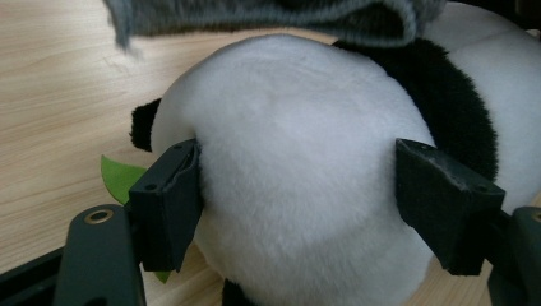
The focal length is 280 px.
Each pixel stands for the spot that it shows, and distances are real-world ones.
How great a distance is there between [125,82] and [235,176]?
0.198 metres

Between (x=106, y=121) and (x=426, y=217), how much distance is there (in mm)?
211

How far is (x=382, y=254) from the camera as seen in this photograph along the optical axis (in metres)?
0.082

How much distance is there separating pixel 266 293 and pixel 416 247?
5.0cm

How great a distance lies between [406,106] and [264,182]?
58mm

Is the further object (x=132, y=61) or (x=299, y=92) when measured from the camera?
(x=132, y=61)

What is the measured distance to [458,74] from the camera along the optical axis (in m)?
0.117

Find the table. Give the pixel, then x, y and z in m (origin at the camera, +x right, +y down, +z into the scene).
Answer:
(58,77), at (-0.169, -0.060, 0.218)

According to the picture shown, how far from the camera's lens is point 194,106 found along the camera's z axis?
0.305ft

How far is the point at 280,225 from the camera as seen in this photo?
78mm

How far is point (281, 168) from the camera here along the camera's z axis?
7.9cm

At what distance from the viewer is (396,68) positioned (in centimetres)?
12.4

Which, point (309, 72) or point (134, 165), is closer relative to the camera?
point (309, 72)

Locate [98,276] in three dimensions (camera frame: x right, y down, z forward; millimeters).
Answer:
(-31, 22, 49)

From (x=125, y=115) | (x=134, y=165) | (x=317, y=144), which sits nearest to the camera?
(x=317, y=144)

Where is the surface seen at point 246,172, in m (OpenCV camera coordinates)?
(-0.007, 0.006, 0.081)

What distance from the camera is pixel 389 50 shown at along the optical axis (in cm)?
12.5

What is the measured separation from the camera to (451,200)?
6.5cm
